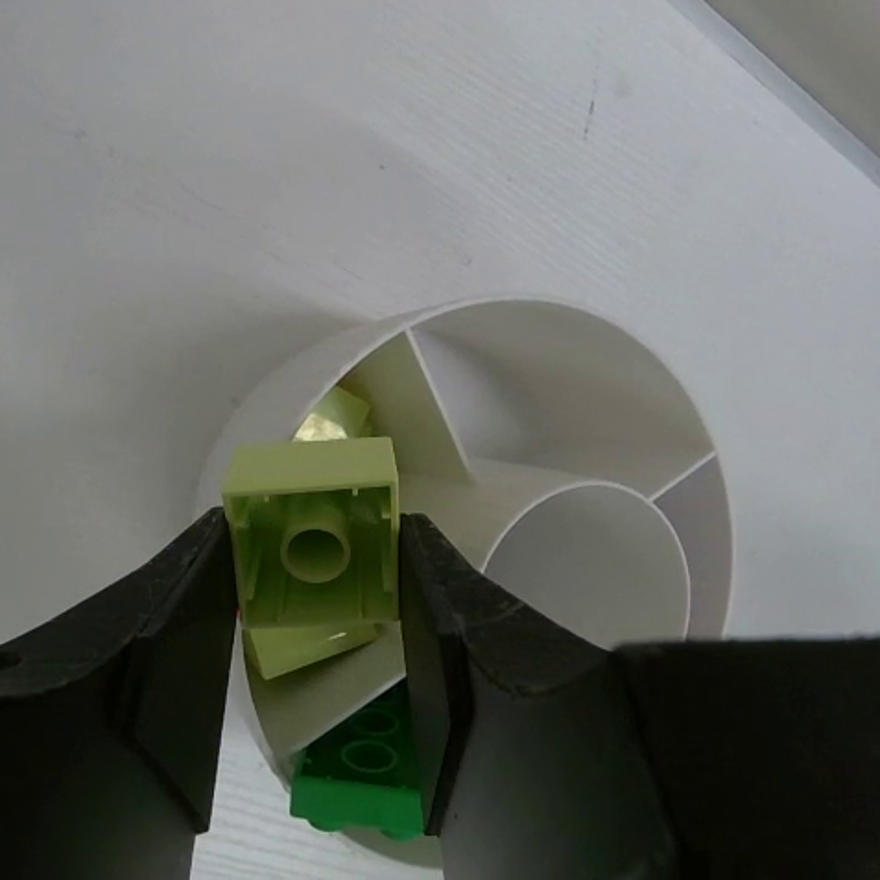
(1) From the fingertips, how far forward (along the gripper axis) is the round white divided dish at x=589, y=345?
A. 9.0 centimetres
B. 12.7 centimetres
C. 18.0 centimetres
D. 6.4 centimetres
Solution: D. 6.4 centimetres
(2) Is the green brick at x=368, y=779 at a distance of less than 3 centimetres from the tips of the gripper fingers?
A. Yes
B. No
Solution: B. No
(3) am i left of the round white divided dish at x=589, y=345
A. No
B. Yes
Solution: B. Yes
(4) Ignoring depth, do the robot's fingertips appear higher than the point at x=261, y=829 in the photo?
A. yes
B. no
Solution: A. yes
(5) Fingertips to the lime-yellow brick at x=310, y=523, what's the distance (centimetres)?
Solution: 1.7 centimetres
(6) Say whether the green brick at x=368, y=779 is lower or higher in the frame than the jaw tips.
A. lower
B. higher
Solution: A. lower
